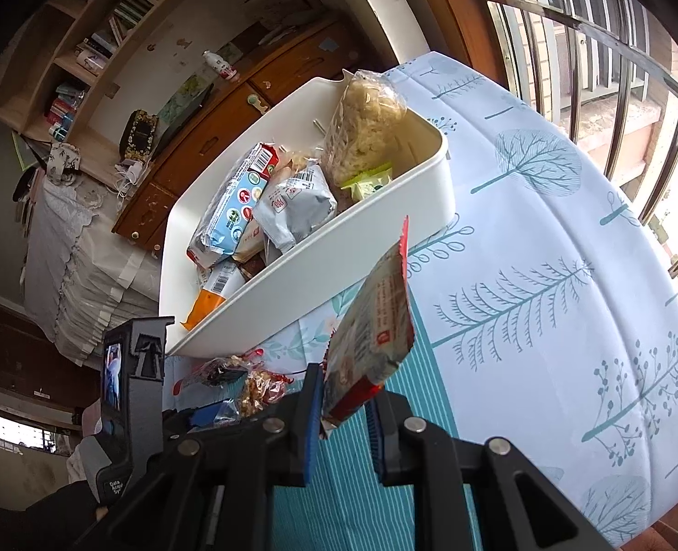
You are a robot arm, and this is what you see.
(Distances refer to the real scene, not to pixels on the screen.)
The straight-line distance between the point at 391,460 and the point at 381,171 is 204 mm.
The point at 556,462 sits 111 mm from the camera.
Straight-line distance, the point at 278,129 to the point at 514,496: 389 mm.
Measured from the camera, the farther of the point at 391,460 and the point at 514,496 is the point at 391,460.
The direct distance between the point at 506,282 and the point at 556,462 works out to 138 mm.
